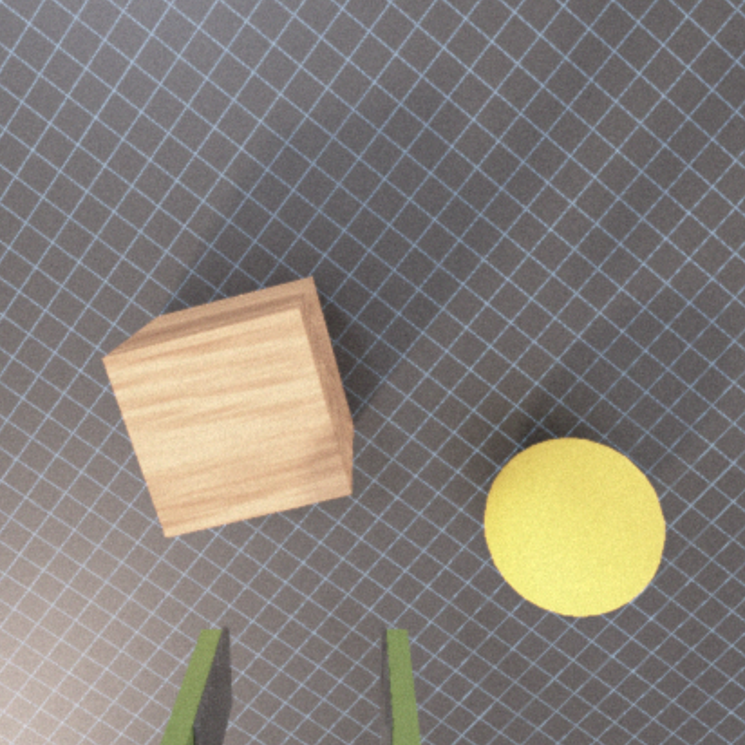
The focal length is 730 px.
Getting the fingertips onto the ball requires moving 6 centimeters to the right, 2 centimeters up and 2 centimeters forward.
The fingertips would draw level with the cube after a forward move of 2 centimeters.
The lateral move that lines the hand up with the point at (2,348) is 9 centimeters to the left.
